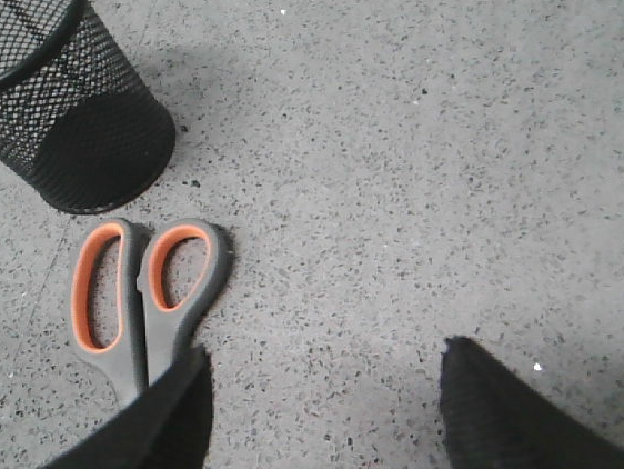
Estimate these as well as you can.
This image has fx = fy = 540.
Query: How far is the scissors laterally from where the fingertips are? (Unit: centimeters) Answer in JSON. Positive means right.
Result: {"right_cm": -7.6}
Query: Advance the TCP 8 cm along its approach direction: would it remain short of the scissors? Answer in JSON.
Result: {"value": true}
